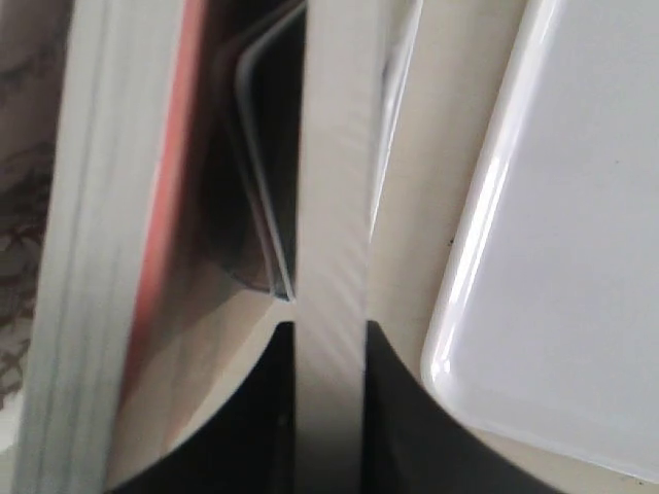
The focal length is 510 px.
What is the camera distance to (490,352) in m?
0.281

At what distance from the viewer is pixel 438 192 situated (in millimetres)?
281

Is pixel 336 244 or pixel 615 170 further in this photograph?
pixel 615 170

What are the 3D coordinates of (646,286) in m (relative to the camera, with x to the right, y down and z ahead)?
(0.166, 0.031, 0.268)

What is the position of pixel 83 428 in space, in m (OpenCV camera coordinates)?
(-0.038, 0.032, 0.080)

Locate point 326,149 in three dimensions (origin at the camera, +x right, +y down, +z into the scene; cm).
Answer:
(0.0, -1.1, 7.4)

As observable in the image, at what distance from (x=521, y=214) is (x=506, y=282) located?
0.124 ft

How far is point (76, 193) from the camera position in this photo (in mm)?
76

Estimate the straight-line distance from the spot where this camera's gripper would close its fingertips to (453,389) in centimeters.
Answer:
18.9

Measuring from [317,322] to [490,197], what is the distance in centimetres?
21.6

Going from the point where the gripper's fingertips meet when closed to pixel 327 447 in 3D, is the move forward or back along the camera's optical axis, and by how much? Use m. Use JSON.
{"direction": "back", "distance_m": 0.043}

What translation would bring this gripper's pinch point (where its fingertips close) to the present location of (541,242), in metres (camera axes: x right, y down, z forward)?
(0.114, -0.023, 0.153)

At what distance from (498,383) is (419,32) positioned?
197 mm

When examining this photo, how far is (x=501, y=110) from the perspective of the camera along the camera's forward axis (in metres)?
0.266

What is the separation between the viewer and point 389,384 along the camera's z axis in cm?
8.9

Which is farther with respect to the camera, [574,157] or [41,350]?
[574,157]

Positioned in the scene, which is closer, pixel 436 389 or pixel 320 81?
pixel 320 81

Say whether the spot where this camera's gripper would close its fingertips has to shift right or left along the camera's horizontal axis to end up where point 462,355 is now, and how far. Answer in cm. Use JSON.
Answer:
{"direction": "right", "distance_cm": 7.5}

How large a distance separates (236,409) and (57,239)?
0.123ft

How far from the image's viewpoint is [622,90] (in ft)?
0.859

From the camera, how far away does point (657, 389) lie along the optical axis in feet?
0.889

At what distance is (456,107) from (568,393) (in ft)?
0.547

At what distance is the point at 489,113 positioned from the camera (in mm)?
274

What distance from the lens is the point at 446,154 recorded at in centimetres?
27.9
